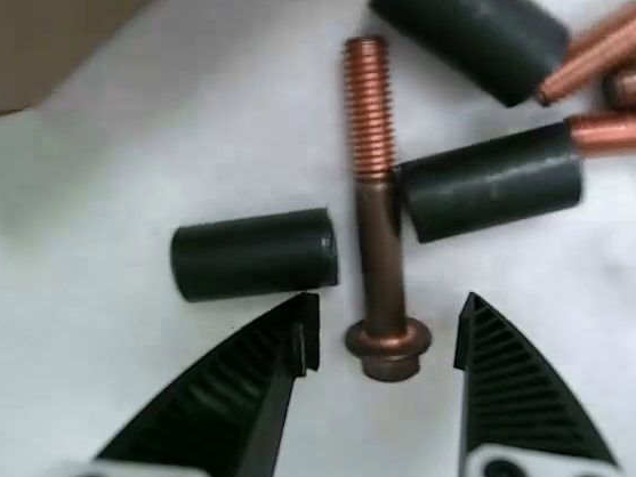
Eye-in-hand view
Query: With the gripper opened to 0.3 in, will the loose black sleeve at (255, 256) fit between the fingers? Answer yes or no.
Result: No
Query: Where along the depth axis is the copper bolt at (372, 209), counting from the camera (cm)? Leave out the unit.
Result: 11.6
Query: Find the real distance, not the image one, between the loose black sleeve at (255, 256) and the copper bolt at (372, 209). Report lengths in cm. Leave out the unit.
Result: 2.8
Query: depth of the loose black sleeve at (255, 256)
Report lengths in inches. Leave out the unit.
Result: 4.5
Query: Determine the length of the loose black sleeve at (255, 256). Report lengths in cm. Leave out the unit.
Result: 3.8
